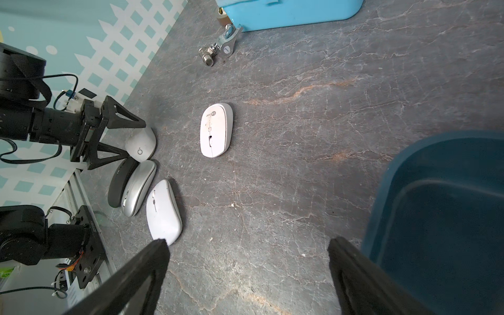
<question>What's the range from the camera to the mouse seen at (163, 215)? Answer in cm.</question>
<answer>about 28.4 centimetres</answer>
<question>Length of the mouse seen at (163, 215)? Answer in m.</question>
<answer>about 0.103 metres</answer>
